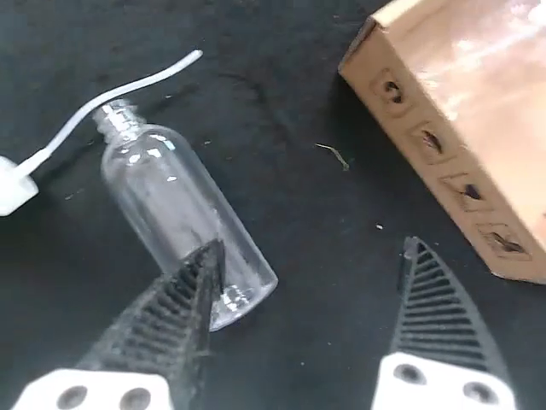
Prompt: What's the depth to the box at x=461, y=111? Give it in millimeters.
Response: 241 mm.

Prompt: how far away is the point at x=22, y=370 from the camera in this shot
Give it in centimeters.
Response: 18.8 cm.

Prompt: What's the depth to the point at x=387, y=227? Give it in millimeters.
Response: 225 mm.

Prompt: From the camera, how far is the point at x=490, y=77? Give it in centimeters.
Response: 24.9 cm.

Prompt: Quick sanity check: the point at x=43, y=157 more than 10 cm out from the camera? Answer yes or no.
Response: Yes.

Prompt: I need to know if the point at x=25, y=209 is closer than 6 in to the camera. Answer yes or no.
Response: No.

